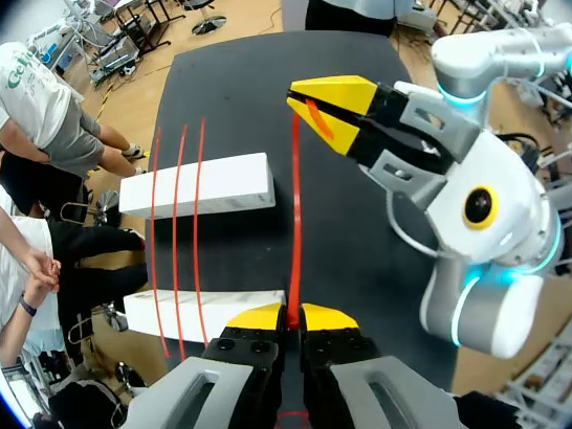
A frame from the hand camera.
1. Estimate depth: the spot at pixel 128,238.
The spot at pixel 128,238 sits about 99.8 cm away.
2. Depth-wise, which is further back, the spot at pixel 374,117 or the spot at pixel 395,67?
The spot at pixel 395,67, by depth.
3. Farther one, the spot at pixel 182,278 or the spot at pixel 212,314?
The spot at pixel 182,278 is further.
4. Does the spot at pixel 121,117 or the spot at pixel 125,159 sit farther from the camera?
The spot at pixel 121,117, I'd say.
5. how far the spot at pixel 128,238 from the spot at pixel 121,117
Close to 122.4 cm.
